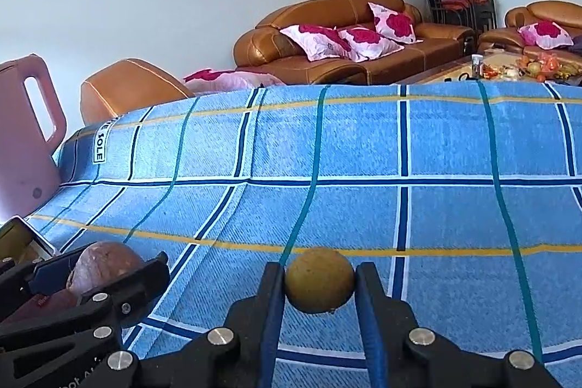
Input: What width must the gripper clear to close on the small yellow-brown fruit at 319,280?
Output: 2.3 cm
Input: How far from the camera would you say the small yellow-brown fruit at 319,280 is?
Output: 10.8 cm
